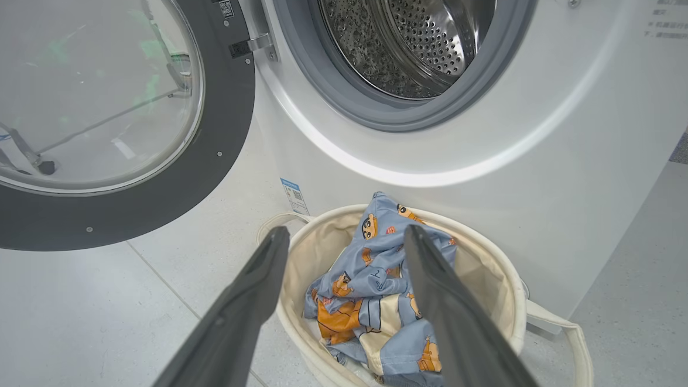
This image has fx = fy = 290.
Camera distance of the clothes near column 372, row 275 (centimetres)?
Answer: Around 36.4 cm
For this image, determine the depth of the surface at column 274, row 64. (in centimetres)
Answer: Around 53.6 cm
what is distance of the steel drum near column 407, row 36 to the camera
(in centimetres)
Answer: Around 77.8 cm
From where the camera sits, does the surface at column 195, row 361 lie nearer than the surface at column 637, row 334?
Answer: Yes
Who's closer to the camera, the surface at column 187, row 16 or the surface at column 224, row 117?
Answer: The surface at column 187, row 16
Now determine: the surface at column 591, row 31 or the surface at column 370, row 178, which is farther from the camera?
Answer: The surface at column 370, row 178
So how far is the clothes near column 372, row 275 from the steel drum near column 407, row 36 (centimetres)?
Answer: Around 67.4 cm
